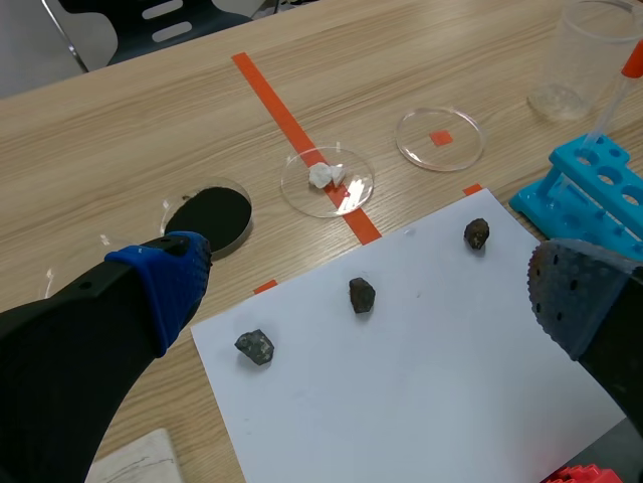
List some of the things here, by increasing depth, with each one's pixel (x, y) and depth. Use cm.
white paper sheet: [151, 458], 25.1 cm
dark rock: [255, 345], 28.3 cm
blue test tube rack: [593, 196], 28.8 cm
white paper sheet: [419, 352], 29.8 cm
dark rock: [362, 296], 30.4 cm
dark rock: [476, 232], 33.2 cm
clear petri dish: [70, 266], 34.3 cm
clear plastic cup: [594, 39], 34.9 cm
black powder dish: [221, 214], 36.4 cm
white stone: [320, 174], 37.5 cm
white stone: [338, 172], 37.6 cm
clear petri dish: [357, 188], 38.1 cm
clear petri dish: [438, 139], 41.4 cm
red plastic part: [440, 138], 41.5 cm

